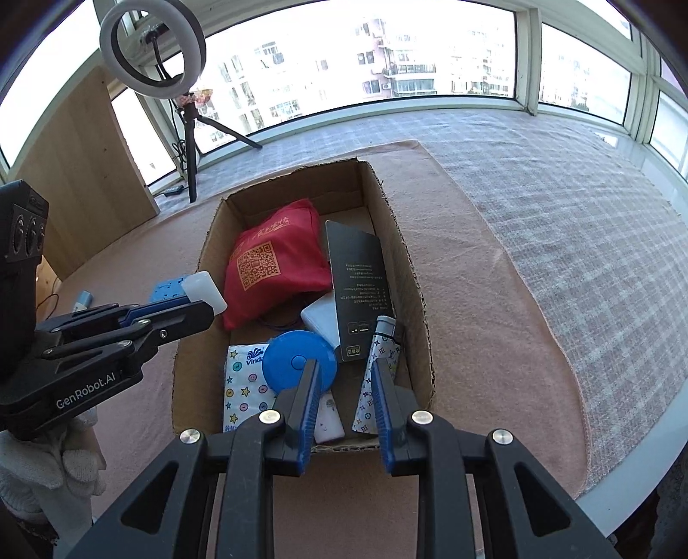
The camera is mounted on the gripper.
**Do you think the tripod @ (189, 129) or the open cardboard box @ (409, 275) is closer to the camera?**
The open cardboard box.

**Do you think the point at (407, 195) or the black card @ (359, 284) is closer to the camera?**
The black card @ (359, 284).

**Do you think the red bag @ (275, 262) or the star-printed tissue pack @ (245, 387) is closer to the camera?**
The star-printed tissue pack.

**Do you think the patterned lighter @ (385, 348) or the white translucent cap @ (204, 293) is closer to the camera?**
The white translucent cap.

**Do you think the point at (293, 193) or the point at (153, 214) is closer to the camera?**
The point at (293, 193).

